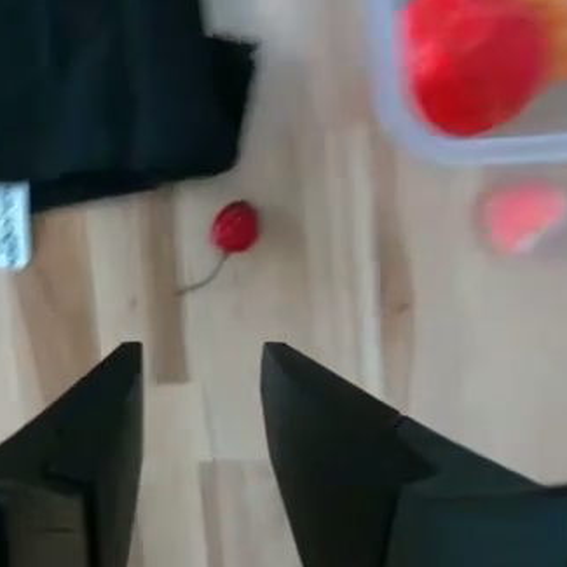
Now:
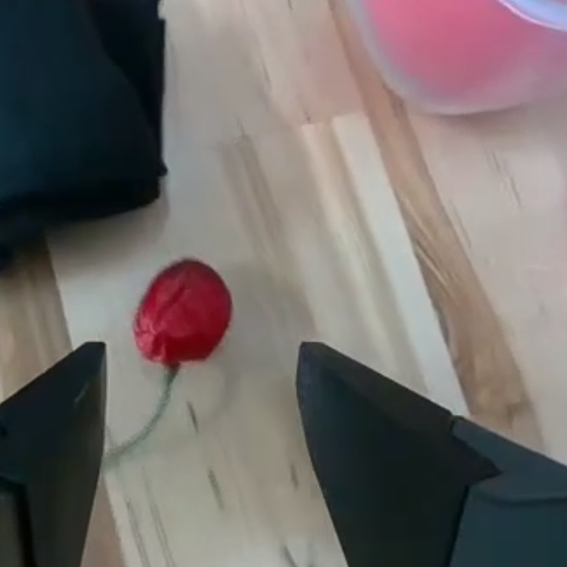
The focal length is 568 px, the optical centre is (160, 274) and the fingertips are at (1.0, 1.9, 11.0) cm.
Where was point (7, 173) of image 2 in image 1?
[157, 153]
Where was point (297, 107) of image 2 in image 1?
[326, 119]
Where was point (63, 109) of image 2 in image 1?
[188, 123]
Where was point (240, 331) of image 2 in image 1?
[265, 240]
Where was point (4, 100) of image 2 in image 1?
[161, 115]
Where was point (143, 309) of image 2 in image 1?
[216, 222]
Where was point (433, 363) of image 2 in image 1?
[365, 279]
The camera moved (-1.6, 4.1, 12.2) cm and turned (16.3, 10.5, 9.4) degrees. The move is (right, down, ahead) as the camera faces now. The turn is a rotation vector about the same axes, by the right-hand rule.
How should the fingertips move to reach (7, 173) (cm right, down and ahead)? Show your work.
Same point in image 1: (157, 153)
Lens distortion: small
Without the rotation = (157, 153) rotated by (-16.3, -10.5, -9.4) degrees = (46, 326)
Shift in y = 326 − 173 = 153 px
Pixels from centre = 326 − 274 = 52 px
Depth = (focal length × move down − pixels from centre × move ahead) ÷ shift = (568 × 4.1 − 52 × 12.2) ÷ 153 = (2328.8 − 634.4) ÷ 153 = 1694.4 ÷ 153 = 11.1 cm
Right of the camera = (x − centre x) × depth ÷ focal length = (7 − 160) × 11.1 ÷ 568 = -3.0 cm
Down from the camera = (y − centre y) × depth ÷ focal length = (173 − 274) × 11.1 ÷ 568 = -2.0 cm
Offset = (right, down, depth) − fingertips = (-3.0, -2.0, 11.1) − (1.0, 1.9, 11.0) = (-4.0, -3.9, 0.1) cm
Between the fingers? no
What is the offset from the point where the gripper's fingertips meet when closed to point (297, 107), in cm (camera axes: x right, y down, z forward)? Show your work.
Same point in image 1: (326, 119)
Lens distortion: small
Without the rotation = (326, 119) rotated by (-16.3, -10.5, -9.4) degrees = (201, 271)
Shift in y = 271 − 107 = 164 px
Pixels from centre = 271 − 274 = -3 px
Depth = (focal length × move down − pixels from centre × move ahead) ÷ shift = (568 × 4.1 − (-3) × 12.2) ÷ 164 = (2328.8 − (-36.6)) ÷ 164 = 2365.4 ÷ 164 = 14.4 cm
Right of the camera = (x − centre x) × depth ÷ focal length = (297 − 160) × 14.4 ÷ 568 = 3.5 cm
Down from the camera = (y − centre y) × depth ÷ focal length = (107 − 274) × 14.4 ÷ 568 = -4.2 cm
Offset = (right, down, depth) − fingertips = (3.5, -4.2, 14.4) − (1.0, 1.9, 11.0) = (2.5, -6.1, 3.4) cm
Between the fingers? no
